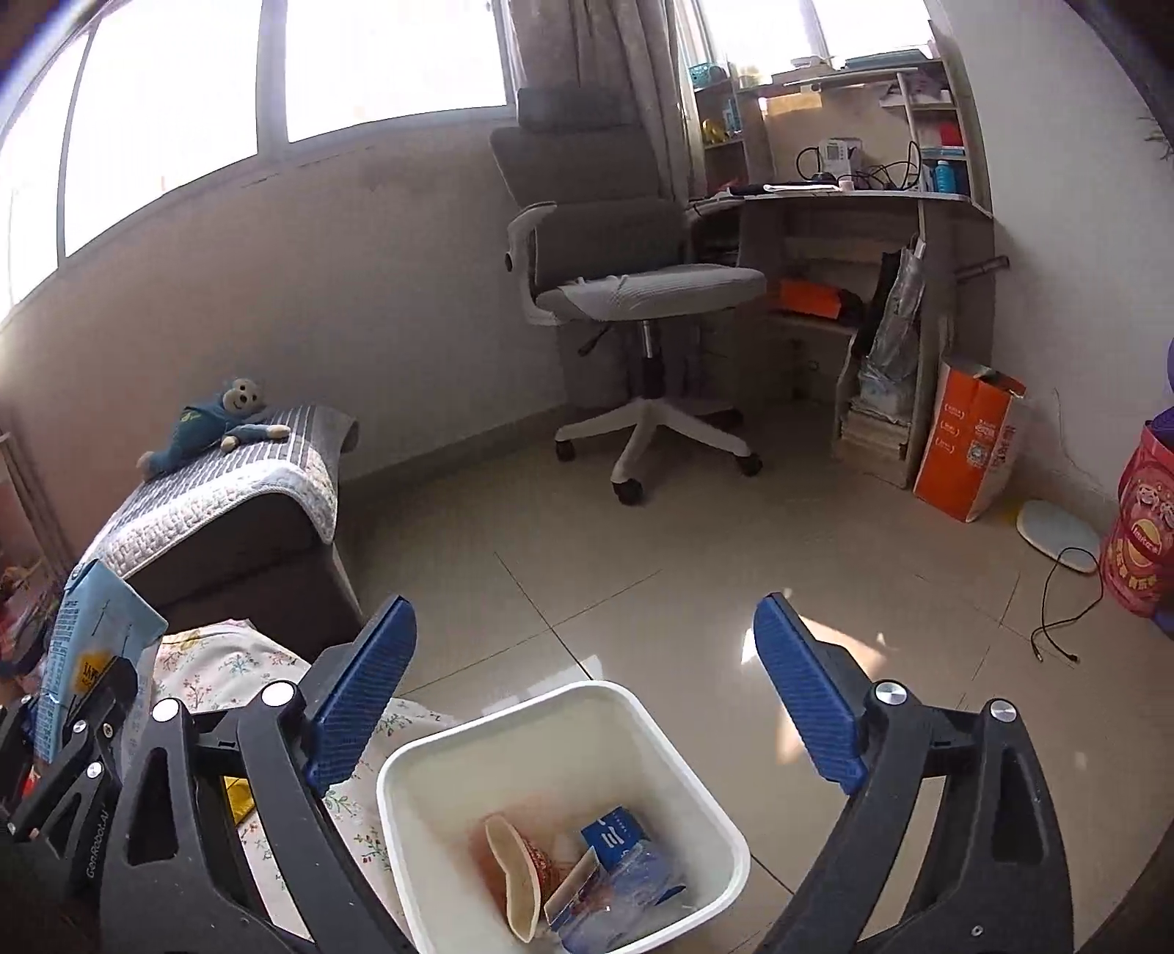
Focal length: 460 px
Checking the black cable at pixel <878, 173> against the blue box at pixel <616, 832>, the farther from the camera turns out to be the black cable.
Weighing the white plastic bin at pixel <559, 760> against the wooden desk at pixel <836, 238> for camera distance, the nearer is the white plastic bin.
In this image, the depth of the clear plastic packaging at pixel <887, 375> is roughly 0.851 meters.
